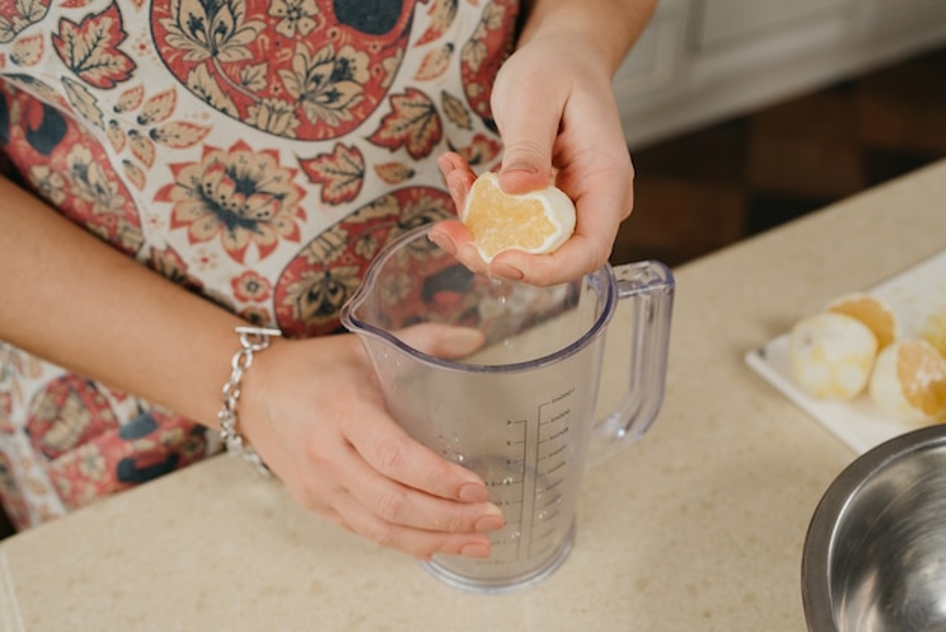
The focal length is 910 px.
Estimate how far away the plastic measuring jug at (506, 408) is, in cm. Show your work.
Edges: (429, 228), (431, 571)
True size ≈ 22.6 cm
Size in pixels = sqrt((431 - 429)^2 + (571 - 228)^2) = 343 px
Distance = focal length * true size / size in pixels = 910 * 22.6 / 343 = 60.0 cm
